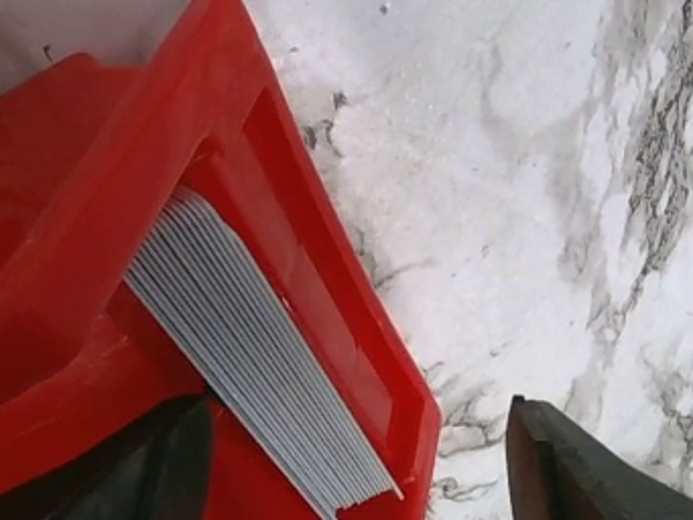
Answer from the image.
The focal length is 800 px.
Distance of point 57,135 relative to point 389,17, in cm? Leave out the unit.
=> 7.6
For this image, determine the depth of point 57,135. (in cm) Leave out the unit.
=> 12.2
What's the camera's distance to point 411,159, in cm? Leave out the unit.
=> 18.9
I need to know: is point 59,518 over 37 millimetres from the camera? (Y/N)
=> Y
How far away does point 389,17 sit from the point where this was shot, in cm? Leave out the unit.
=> 16.7
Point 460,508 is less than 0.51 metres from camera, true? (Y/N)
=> Y
